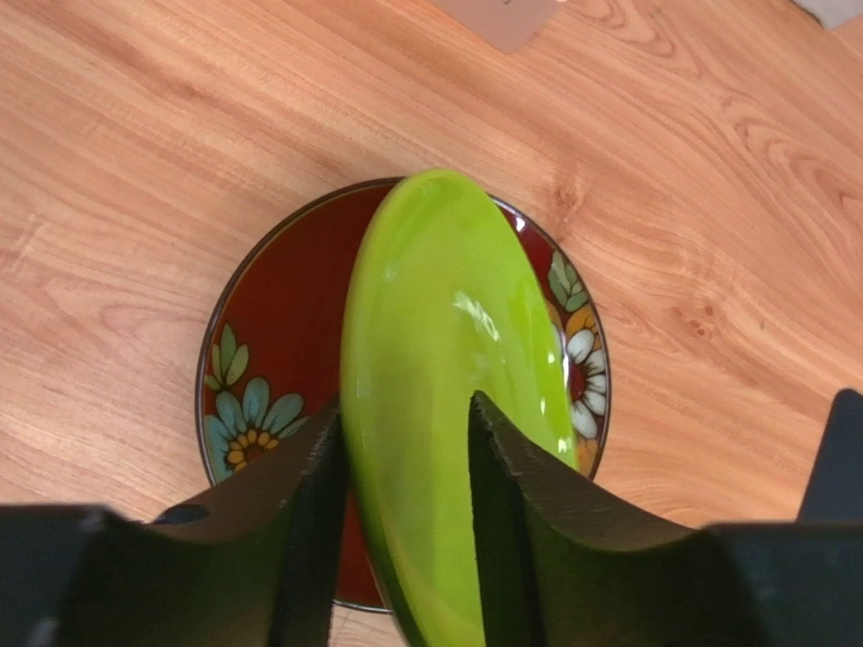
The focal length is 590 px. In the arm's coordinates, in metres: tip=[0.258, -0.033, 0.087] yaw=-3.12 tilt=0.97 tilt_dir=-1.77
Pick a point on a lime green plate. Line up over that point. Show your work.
Lime green plate: pixel (447, 329)
Going straight down, the gripper lands at: (402, 401)
Offset right in the picture ≈ 0.018 m
Offset up in the picture ≈ 0.021 m
Picture right, in the arm's axes = (cos(yaw), sin(yaw)) = (cos(-3.12), sin(-3.12)) = (-1.000, -0.022)
Picture up, in the arm's axes = (-sin(yaw), cos(yaw)) = (0.022, -1.000)
Move = offset right * picture right + offset up * picture up = 0.018 * (-1.000, -0.022) + 0.021 * (0.022, -1.000) = (-0.018, -0.021) m
New position = tip + move = (0.258, -0.033) + (-0.018, -0.021) = (0.240, -0.054) m
Length of the move = sqrt((-0.018)^2 + (-0.021)^2) = 0.028 m
Lined up to begin with (within 0.02 m)? 0.028 >= 0.02, so no
